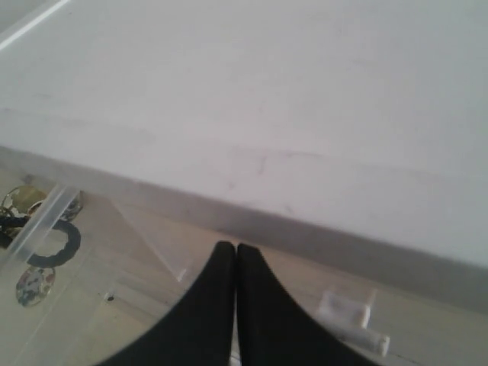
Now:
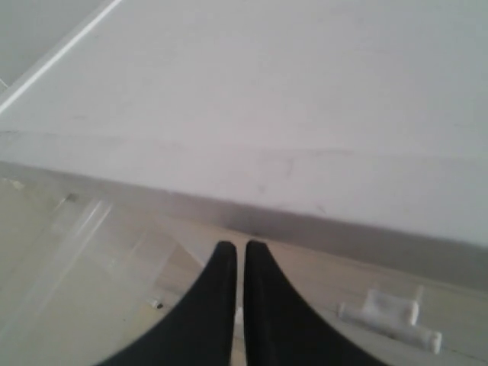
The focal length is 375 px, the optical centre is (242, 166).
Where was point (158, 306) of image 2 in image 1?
[109, 299]
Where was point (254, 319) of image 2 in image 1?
on the gripper
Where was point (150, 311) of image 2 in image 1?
[102, 303]
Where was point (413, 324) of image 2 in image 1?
[364, 327]
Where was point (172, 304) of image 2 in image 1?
[123, 298]
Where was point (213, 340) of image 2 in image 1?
on the gripper
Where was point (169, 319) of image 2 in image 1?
on the gripper
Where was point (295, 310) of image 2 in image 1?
on the gripper
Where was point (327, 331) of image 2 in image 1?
on the gripper
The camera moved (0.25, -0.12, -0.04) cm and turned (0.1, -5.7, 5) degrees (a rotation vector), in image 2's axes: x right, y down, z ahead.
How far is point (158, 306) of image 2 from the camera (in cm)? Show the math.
Match in image 1: (109, 299)
Lens distortion: small
With the camera's turn undone = (109, 299) rotated by (-0.1, 5.7, -5) degrees = (161, 305)
Shift in x = 161 - 158 = 3 px, too small to triangulate
Depth by eye: about 38.9 cm
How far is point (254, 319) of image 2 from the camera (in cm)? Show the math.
Match in image 1: it moves with the camera, so can't triangulate
Depth by eye: about 8.2 cm
